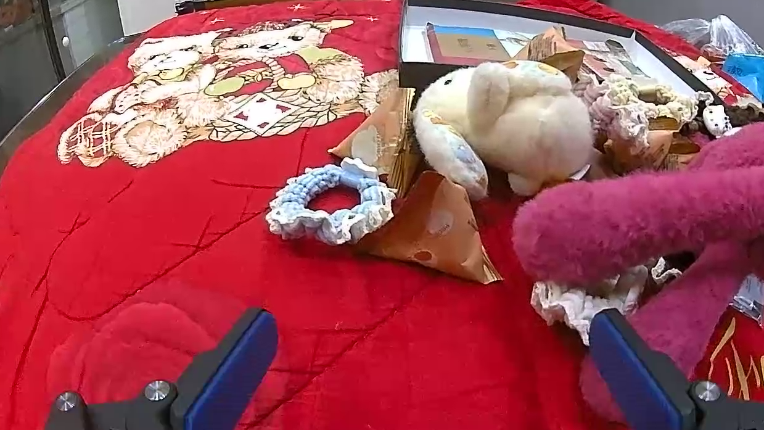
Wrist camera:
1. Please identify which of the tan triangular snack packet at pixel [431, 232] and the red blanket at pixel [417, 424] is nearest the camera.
Looks like the red blanket.
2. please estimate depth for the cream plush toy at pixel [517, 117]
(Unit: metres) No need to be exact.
Roughly 0.17 metres from the viewpoint.
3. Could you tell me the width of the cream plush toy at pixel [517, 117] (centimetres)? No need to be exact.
Best guess: 8 centimetres.
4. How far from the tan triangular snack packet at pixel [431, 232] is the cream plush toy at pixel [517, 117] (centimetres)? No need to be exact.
Roughly 7 centimetres in a straight line.
